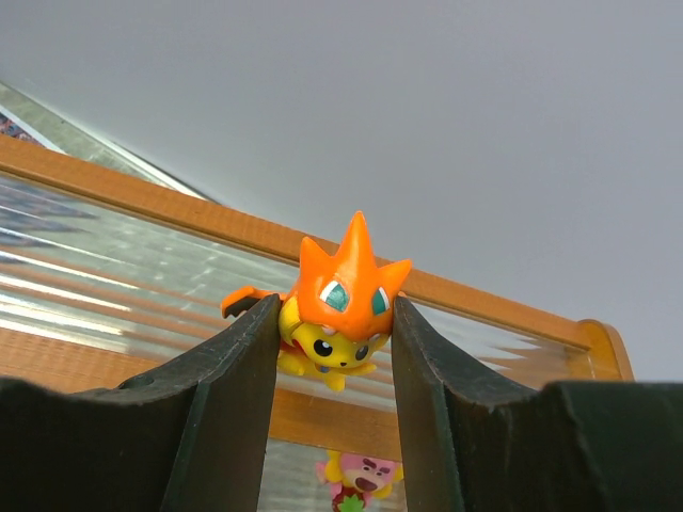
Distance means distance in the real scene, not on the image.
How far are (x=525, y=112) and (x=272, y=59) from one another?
0.209 metres

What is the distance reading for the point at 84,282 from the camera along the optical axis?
17.2 cm

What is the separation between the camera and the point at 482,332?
0.245m

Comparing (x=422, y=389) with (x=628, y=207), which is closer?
(x=422, y=389)

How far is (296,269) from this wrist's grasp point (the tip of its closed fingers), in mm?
71

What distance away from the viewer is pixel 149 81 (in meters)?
0.428

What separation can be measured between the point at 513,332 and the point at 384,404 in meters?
0.106

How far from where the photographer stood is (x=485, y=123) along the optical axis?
0.319 meters

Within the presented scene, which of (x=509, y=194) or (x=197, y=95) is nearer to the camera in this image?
(x=509, y=194)

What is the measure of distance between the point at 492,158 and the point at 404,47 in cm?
11.0

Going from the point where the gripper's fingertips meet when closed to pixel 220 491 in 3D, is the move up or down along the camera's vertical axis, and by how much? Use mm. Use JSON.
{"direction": "down", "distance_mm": 28}

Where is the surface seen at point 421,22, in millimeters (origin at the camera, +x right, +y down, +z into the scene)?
(49, -160, 287)

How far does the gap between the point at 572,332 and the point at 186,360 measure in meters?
0.256

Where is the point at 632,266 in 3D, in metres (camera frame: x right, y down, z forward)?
(0.241, 0.010, 0.354)

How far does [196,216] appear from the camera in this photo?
0.203 m

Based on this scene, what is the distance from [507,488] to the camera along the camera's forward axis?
0.046 metres

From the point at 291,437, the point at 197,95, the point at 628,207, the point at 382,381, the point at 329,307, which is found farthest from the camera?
the point at 197,95

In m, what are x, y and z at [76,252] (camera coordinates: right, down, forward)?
(-0.116, -0.001, 0.176)

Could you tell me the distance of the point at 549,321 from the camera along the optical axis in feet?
0.876

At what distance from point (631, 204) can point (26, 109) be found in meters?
0.668

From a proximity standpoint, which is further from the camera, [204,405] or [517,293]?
[517,293]

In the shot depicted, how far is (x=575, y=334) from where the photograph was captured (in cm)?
26.9

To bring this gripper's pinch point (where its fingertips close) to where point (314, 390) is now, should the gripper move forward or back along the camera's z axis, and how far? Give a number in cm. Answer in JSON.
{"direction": "forward", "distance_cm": 3.2}

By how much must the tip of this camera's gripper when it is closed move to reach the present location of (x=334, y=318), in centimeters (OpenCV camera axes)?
(0.1, 0.1, -2.1)

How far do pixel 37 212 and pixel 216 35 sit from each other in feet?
0.818

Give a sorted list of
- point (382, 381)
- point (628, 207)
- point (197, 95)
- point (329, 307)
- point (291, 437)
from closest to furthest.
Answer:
point (329, 307)
point (291, 437)
point (382, 381)
point (628, 207)
point (197, 95)

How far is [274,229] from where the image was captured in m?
0.219
